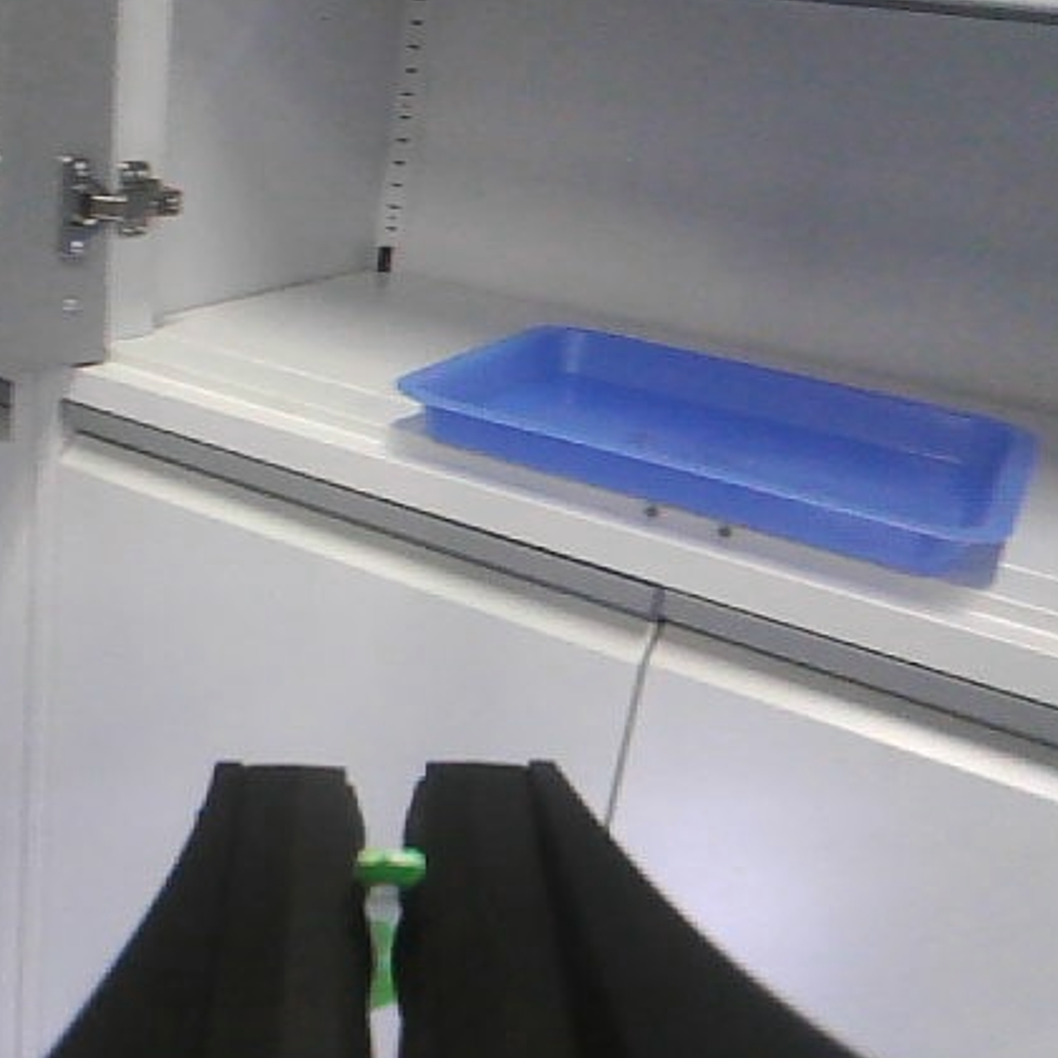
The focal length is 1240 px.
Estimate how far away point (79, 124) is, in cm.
75.4
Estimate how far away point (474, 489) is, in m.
0.69
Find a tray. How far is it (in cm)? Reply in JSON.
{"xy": [898, 482], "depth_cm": 73.6}
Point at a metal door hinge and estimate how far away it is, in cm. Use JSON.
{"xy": [91, 205], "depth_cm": 77.7}
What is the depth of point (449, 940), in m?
0.10
